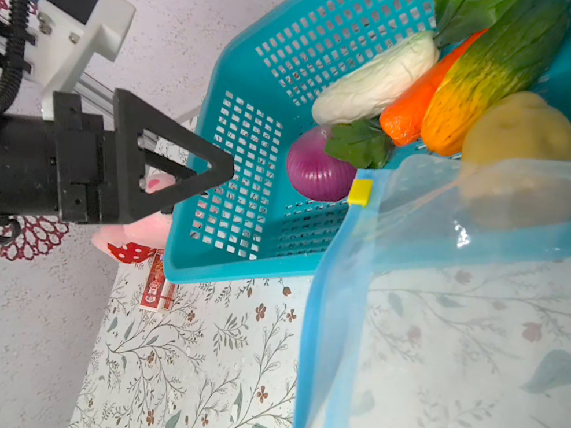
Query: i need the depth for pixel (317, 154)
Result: Approximately 35.3 centimetres
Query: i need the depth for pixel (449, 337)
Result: Approximately 24.7 centimetres
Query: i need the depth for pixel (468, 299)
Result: Approximately 24.4 centimetres
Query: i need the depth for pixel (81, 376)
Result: Approximately 69.8 centimetres
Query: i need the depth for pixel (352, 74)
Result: Approximately 38.0 centimetres
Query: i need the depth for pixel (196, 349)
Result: Approximately 45.4 centimetres
